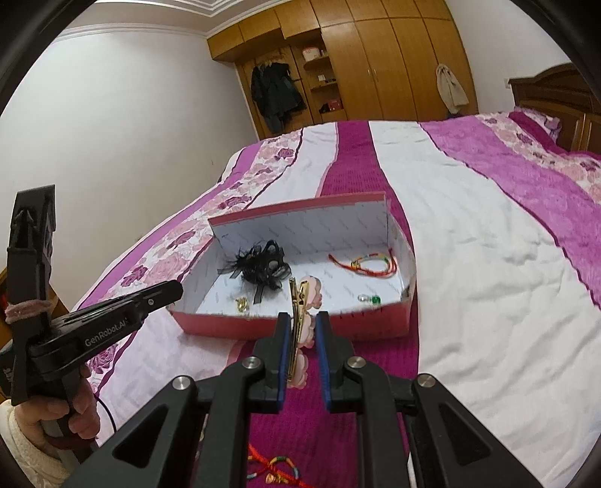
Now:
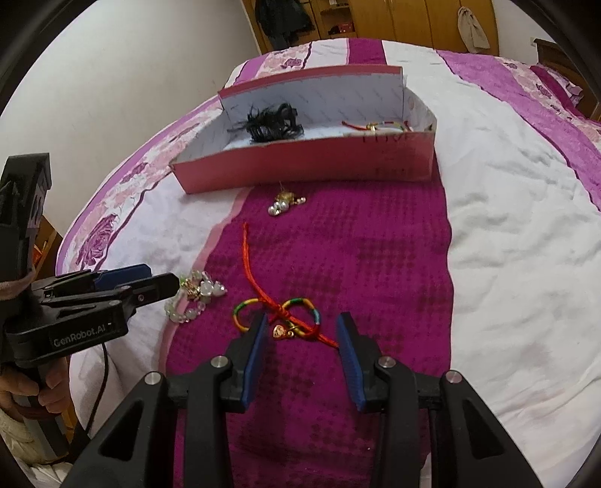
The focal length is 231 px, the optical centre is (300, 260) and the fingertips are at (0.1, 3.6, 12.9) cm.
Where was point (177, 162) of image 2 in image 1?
[174, 309]
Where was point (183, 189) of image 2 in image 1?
[181, 328]
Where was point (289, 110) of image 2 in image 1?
[276, 249]
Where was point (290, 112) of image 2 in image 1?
[277, 251]
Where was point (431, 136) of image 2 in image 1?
[407, 304]
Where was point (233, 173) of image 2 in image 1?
[225, 330]
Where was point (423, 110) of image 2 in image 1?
[405, 248]
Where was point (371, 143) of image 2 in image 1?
[348, 318]
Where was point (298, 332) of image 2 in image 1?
[283, 481]
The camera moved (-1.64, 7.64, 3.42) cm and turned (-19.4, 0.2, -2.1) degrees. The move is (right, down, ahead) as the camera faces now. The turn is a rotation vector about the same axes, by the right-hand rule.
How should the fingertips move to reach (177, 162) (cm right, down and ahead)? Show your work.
Match in image 1: (174, 309)
Lens distortion: too large to triangulate
Depth ≈ 22.5 cm
Right of the camera ≈ -14.4 cm
Down from the camera ≈ -11.5 cm
From the fingertips = (right, down, depth) - fingertips = (-14.4, -11.5, 22.5) - (0.1, 3.6, 12.9) = (-14.5, -15.1, 9.6) cm
Is that point where the fingertips would close? no
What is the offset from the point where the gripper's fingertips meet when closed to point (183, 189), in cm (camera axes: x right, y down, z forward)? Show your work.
Match in image 1: (181, 328)
Lens distortion: too large to triangulate
Depth ≈ 24.1 cm
Right of the camera ≈ -13.9 cm
Down from the camera ≈ -8.5 cm
From the fingertips = (right, down, depth) - fingertips = (-13.9, -8.5, 24.1) - (0.1, 3.6, 12.9) = (-14.0, -12.1, 11.2) cm
Is that point where the fingertips would close? no
